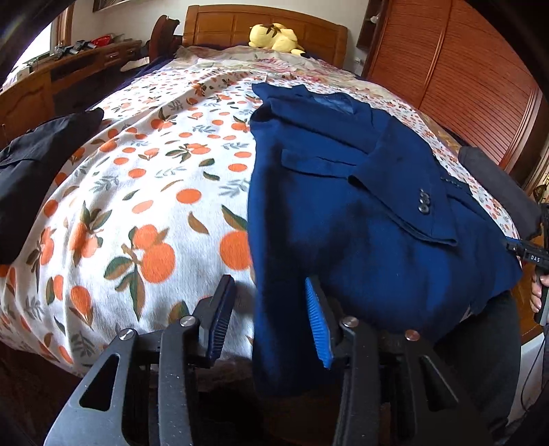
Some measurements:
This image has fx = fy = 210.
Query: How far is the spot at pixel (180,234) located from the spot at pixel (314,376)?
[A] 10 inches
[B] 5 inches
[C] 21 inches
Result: [B] 5 inches
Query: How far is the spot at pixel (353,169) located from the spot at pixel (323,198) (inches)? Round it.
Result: 3 inches
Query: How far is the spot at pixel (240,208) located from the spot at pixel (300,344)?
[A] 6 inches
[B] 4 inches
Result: [B] 4 inches
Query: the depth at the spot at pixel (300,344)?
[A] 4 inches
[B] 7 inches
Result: [A] 4 inches
